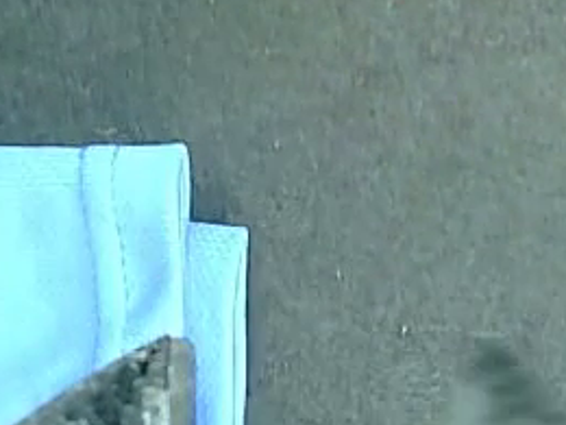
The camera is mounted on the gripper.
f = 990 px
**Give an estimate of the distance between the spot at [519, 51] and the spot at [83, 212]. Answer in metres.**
about 0.089 meters

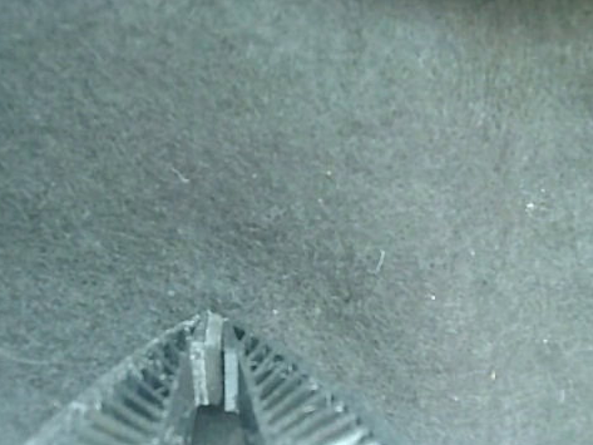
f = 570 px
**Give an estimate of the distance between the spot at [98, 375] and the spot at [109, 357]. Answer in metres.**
about 0.005 meters

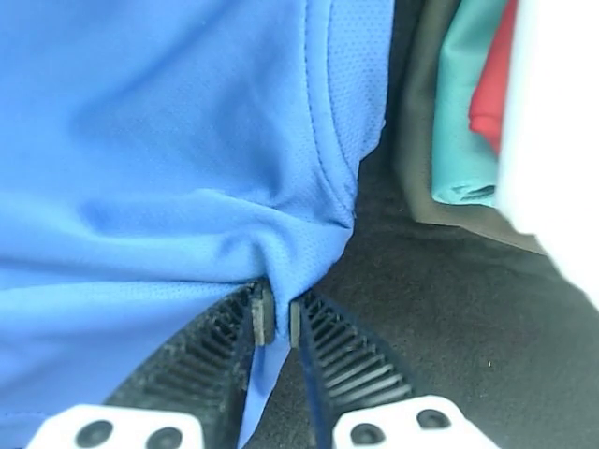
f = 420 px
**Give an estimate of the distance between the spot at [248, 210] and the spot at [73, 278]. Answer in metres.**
about 0.066 meters

